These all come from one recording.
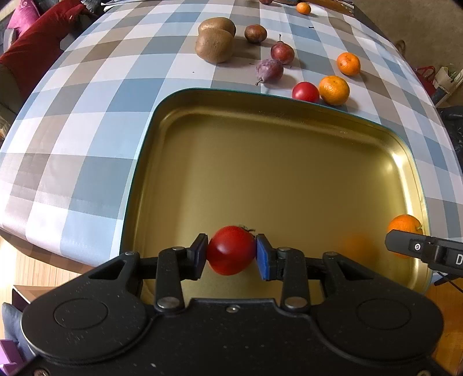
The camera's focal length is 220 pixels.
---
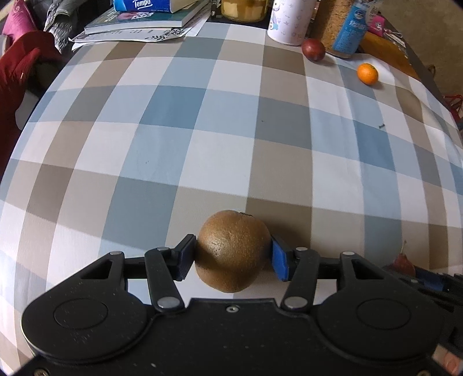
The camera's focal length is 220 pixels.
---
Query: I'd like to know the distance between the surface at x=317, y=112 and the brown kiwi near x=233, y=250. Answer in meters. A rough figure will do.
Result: 0.20 m.
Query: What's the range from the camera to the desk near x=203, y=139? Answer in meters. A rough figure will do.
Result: 0.22 m.
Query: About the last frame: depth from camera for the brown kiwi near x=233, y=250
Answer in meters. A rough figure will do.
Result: 0.13 m.
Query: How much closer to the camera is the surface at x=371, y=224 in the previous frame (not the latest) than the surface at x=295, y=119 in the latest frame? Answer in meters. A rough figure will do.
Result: 0.03 m.
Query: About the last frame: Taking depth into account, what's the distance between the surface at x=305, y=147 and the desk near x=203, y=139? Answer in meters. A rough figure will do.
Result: 0.11 m.
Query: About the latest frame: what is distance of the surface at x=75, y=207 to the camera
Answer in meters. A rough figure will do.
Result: 0.18 m.
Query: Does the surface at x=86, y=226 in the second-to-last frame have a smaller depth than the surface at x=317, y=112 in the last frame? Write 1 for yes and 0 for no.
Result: 1
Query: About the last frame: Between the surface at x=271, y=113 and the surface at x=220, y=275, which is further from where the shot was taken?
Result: The surface at x=271, y=113.
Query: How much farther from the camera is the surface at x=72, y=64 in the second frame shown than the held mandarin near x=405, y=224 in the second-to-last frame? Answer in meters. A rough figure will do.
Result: 0.11 m.
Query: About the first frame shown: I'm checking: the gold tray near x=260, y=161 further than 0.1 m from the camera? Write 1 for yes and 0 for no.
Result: 1
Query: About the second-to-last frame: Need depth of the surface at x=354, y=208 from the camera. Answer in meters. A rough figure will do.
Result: 0.21 m.
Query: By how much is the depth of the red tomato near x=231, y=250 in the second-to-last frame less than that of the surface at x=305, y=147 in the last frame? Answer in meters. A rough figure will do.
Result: 0.09 m.
